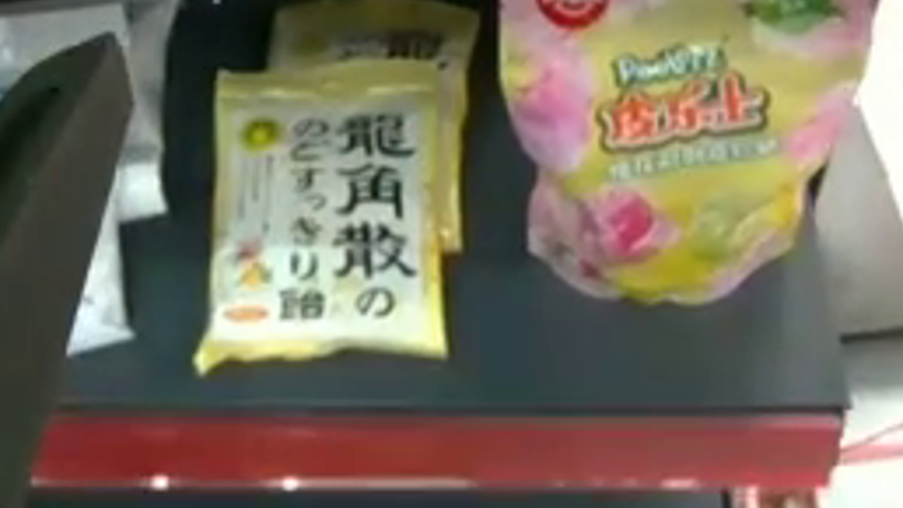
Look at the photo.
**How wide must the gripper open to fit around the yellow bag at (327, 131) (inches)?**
4.7 inches or so.

